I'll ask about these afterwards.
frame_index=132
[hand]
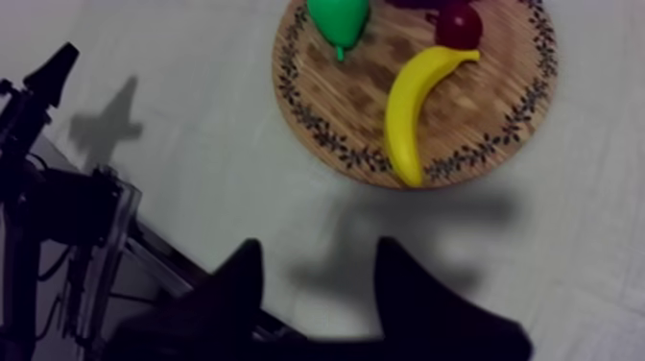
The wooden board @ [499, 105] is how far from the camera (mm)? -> It's 321 mm away.
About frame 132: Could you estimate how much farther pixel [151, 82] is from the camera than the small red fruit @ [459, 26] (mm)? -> 163 mm.
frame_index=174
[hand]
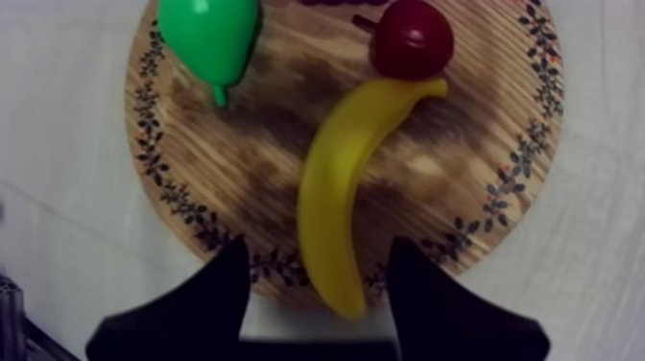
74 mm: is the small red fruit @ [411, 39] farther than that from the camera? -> yes
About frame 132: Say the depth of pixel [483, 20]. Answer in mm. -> About 341 mm.
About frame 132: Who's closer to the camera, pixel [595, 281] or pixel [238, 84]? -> Pixel [595, 281] is closer.
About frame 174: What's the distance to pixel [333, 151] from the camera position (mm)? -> Roughly 195 mm.
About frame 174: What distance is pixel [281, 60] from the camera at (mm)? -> Roughly 234 mm from the viewpoint.
